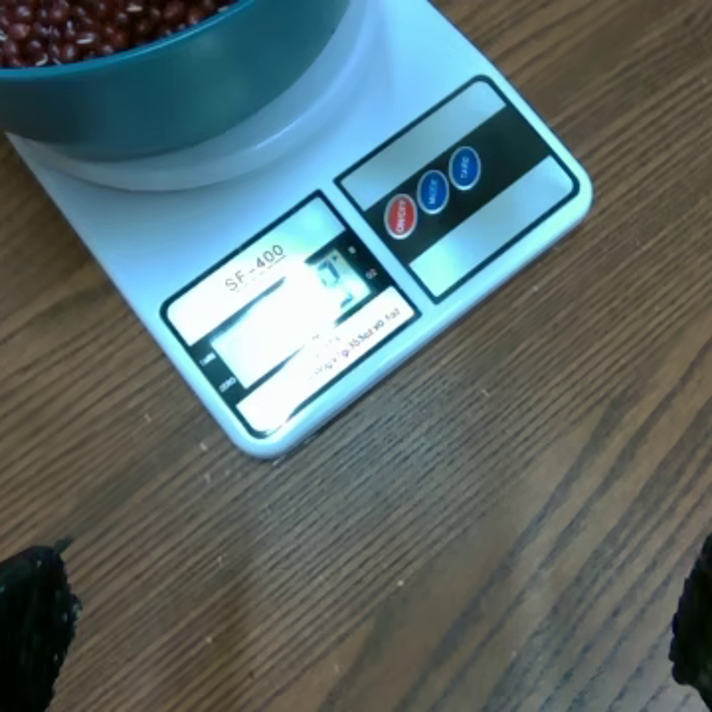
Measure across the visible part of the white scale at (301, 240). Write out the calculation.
True size ≈ 15.1 cm
Edges: (133, 310), (472, 43)
Size in the image = √((472 - 133)² + (310 - 43)²) = 432 px
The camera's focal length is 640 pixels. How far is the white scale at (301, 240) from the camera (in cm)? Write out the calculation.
Distance = focal length · true size / size in the image = 640 · 15.1 / 432 = 22.4 cm
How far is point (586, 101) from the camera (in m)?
0.25
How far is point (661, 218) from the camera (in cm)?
23.5
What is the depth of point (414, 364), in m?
0.22
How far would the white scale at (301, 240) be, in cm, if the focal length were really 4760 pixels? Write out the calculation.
Distance = focal length · true size / size in the image = 4760 · 15.1 / 432 = 166.4 cm
